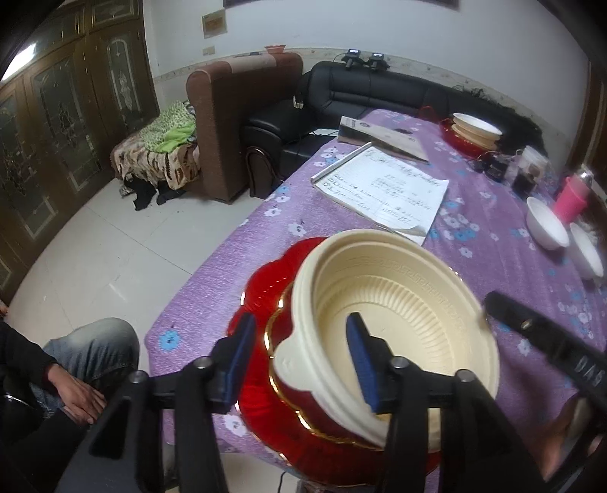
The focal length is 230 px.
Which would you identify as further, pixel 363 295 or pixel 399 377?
pixel 363 295

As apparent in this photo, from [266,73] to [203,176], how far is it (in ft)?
2.588

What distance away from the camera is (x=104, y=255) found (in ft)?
4.089

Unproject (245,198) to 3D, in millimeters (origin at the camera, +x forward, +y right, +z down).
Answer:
(1530, -374, -394)

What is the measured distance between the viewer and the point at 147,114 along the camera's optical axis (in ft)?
6.818

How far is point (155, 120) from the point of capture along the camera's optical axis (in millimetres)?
1752

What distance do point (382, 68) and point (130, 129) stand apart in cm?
277.9

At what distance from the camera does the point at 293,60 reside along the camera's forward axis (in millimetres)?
1256

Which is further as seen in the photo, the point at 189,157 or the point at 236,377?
the point at 189,157

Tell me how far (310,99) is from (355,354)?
1.662 meters

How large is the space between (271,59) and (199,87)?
0.560m

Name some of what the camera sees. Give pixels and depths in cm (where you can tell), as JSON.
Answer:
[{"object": "purple flowered tablecloth", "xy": [493, 273], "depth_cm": 22.6}, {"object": "open notebook", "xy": [383, 189], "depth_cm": 32.0}, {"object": "cream plastic bowl", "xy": [398, 322], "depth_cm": 15.8}, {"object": "pink cup", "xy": [571, 197]}, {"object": "red plate", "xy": [463, 145], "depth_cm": 43.1}]

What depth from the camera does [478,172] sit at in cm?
39.9

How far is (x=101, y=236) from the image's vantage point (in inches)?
54.08

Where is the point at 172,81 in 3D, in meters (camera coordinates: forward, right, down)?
(1.848, -1.508, -2.056)

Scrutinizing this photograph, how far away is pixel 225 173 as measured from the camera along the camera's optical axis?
1.296 meters

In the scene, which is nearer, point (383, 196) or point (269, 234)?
point (269, 234)

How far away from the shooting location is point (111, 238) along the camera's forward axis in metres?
1.346
